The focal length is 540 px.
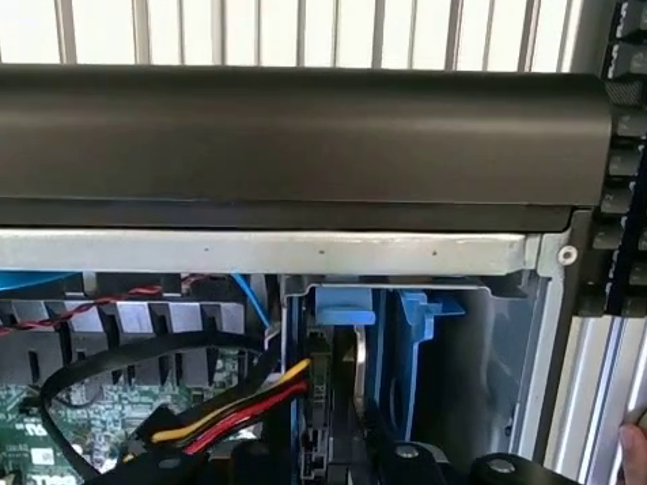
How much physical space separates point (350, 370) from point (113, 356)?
0.345ft

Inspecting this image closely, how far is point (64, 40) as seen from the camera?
10.79 inches

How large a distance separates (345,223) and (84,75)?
7.1 cm

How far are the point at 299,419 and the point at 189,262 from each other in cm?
6.8

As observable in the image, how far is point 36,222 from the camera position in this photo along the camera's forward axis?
0.125 meters

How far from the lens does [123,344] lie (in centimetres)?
21.4

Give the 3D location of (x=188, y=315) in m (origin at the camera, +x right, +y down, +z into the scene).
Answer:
(-0.054, 0.029, 0.209)

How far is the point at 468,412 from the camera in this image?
0.662 feet

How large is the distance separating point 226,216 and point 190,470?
59mm

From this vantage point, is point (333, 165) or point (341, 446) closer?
point (333, 165)

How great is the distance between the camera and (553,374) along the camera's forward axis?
0.488 feet

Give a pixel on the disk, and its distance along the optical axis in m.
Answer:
(351,379), 0.165 m

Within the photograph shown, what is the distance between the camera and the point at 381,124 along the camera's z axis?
127 millimetres

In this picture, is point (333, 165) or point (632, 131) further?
point (632, 131)

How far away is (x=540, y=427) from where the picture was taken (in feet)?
0.503

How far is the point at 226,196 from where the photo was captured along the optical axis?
0.414 feet

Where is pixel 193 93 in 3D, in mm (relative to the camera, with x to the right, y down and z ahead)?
(-30, -35, 123)

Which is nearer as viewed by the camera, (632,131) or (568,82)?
(568,82)
